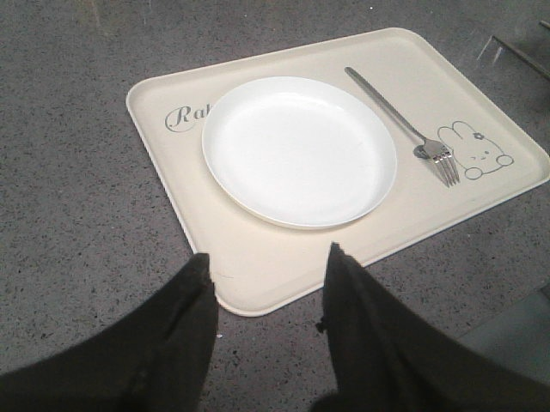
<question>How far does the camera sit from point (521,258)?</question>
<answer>370mm.</answer>
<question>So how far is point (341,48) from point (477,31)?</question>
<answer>210mm.</answer>
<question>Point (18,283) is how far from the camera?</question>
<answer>302mm.</answer>
